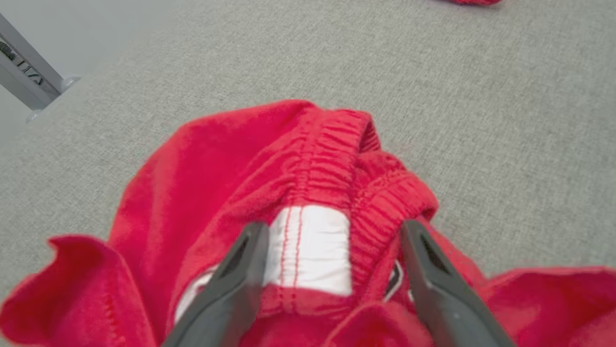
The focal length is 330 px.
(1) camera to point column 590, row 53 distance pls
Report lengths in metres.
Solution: 0.199
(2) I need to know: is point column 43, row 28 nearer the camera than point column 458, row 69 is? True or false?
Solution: False.
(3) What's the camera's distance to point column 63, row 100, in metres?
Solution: 0.267
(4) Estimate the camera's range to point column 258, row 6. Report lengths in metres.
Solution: 0.286
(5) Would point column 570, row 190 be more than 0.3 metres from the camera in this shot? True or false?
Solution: False.
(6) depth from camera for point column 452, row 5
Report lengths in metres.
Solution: 0.242
